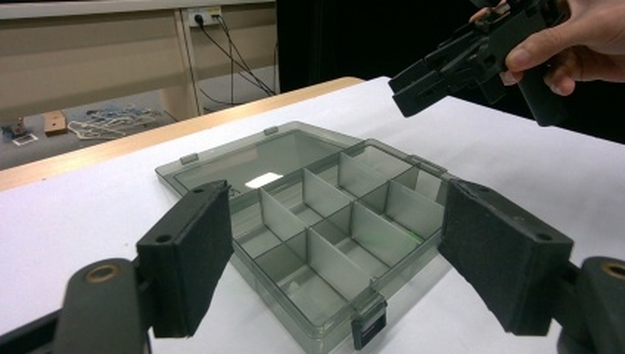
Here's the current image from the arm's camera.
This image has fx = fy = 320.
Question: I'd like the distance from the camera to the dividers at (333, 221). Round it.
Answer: 10 inches

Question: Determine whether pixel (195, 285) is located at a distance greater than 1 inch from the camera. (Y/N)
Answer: Y

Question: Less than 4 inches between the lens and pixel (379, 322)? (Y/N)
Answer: N

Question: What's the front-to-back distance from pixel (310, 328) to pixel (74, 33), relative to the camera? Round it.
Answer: 44 inches

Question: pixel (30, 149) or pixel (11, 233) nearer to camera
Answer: pixel (11, 233)

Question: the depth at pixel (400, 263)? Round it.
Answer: 8 inches

